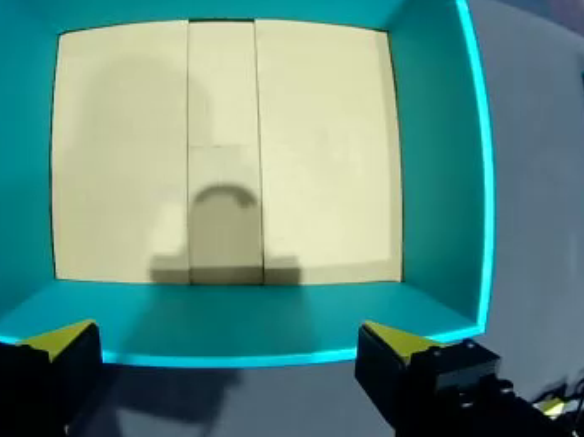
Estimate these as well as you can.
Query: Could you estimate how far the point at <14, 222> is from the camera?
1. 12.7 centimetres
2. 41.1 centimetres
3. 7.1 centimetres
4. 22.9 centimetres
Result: 4
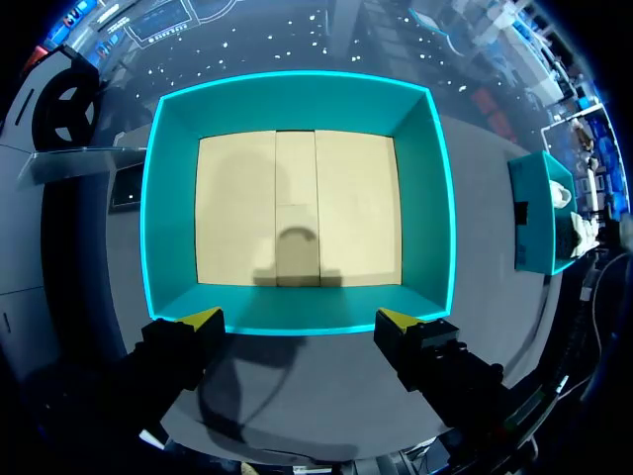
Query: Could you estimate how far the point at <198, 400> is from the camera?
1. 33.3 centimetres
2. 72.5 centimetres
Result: 1
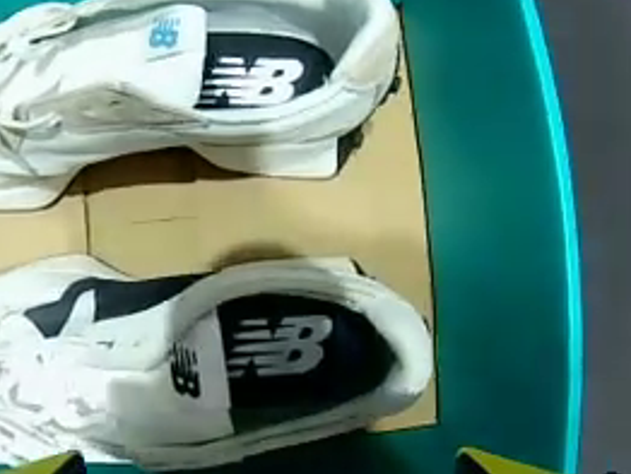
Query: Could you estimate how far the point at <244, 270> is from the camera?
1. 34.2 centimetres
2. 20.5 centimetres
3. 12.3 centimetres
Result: 2
